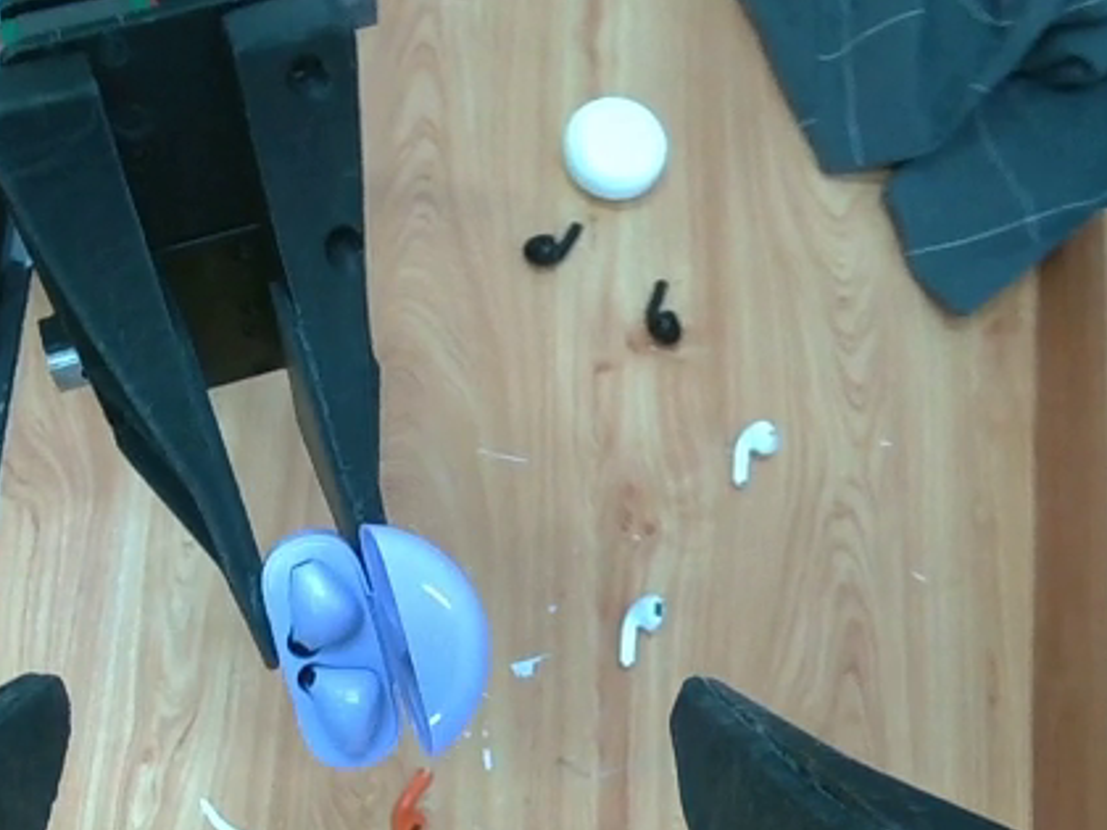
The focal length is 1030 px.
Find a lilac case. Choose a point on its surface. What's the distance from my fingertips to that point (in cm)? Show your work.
Where the fingertips would meet: pixel (366, 705), depth: about 14.9 cm
Lilac case: pixel (386, 636), depth: about 20.2 cm
Forward = object depth - fingertip depth = 20.2 - 14.9 = 5.3 cm
Right of the fingertips: about 0.1 cm
Down from the fingertips: about -0.7 cm
Distance = sqrt(forward^2 + right^2 + down^2) = sqrt(5.3^2 + 0.1^2 + (-0.7)^2) = 5.3 cm
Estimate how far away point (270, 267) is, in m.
0.214
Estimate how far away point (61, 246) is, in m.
0.184
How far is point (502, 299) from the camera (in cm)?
47.3
